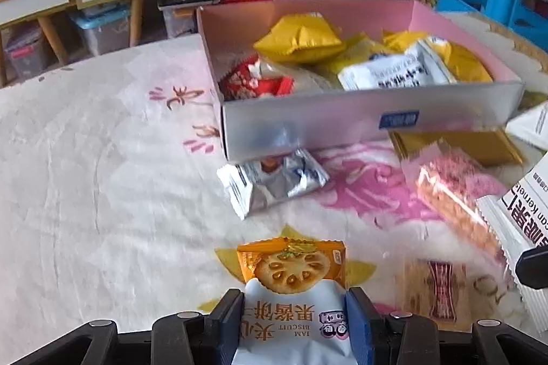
Does the silver packet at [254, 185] stay within the width that fits between gripper fingers opened to 0.05 meters? (yes/no) -> Yes.
In the frame, which way do you look from the snack box at [257, 127] to find the silver packet: down or up? -> down
